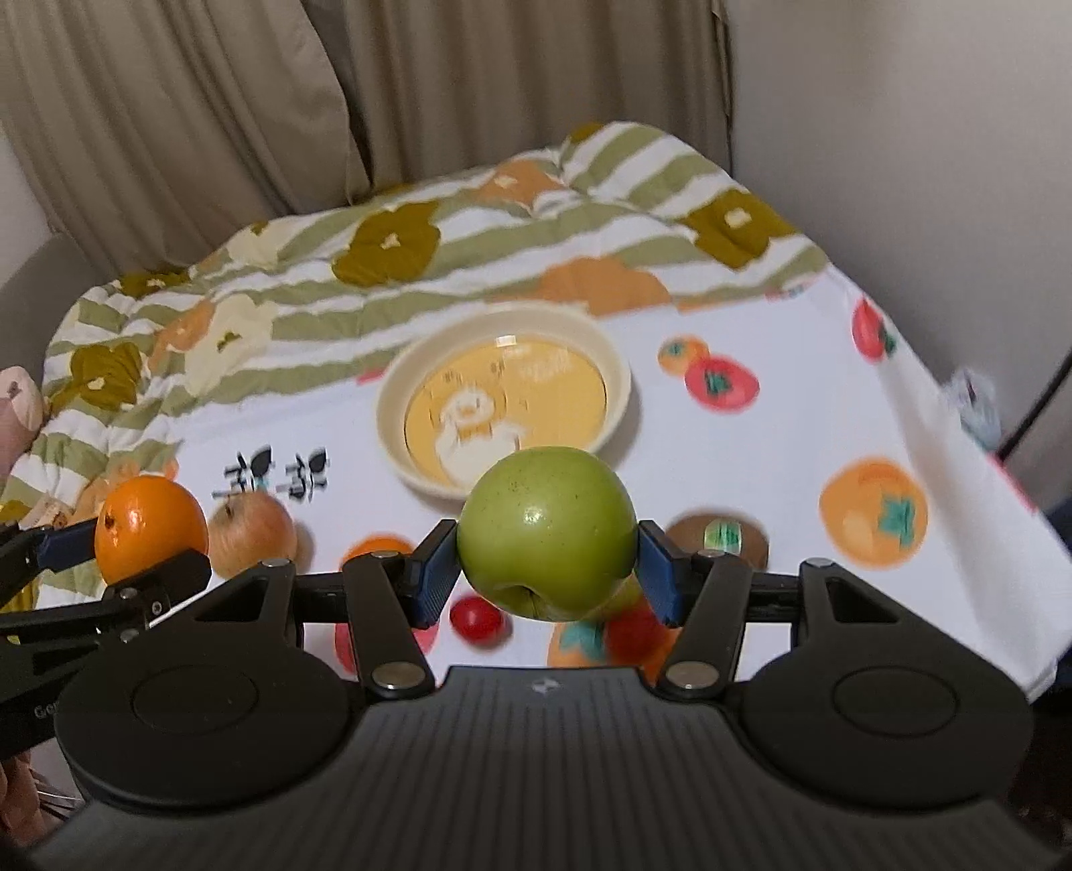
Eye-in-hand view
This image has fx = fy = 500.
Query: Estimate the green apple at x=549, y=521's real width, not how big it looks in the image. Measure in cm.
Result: Close to 4.7cm.
